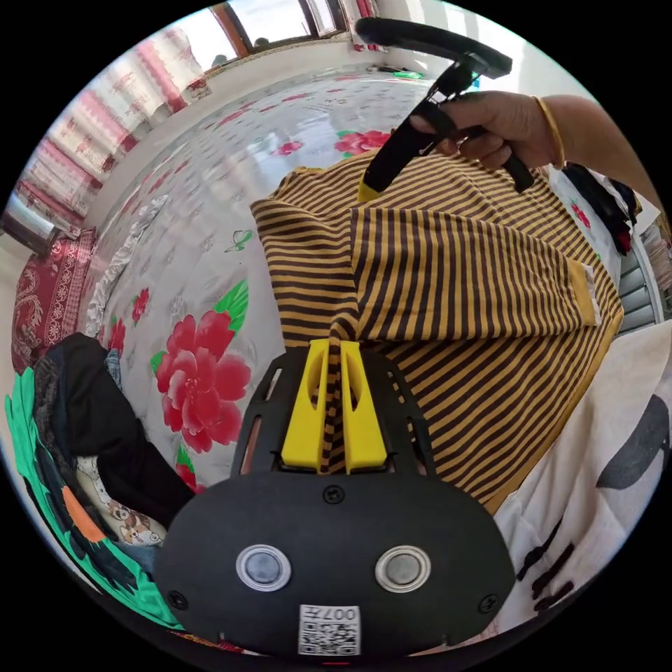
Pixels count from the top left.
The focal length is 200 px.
For this image, is the camera closer to the spot at pixel (176, 270) or not, when compared with the spot at pixel (364, 442)? (Y/N) N
Depth estimate for the spot at pixel (220, 291), please. Report lengths in inches. 9.5 in
Tell me the distance from the viewpoint to the spot at pixel (276, 330). Report lengths in inches. 8.4 in
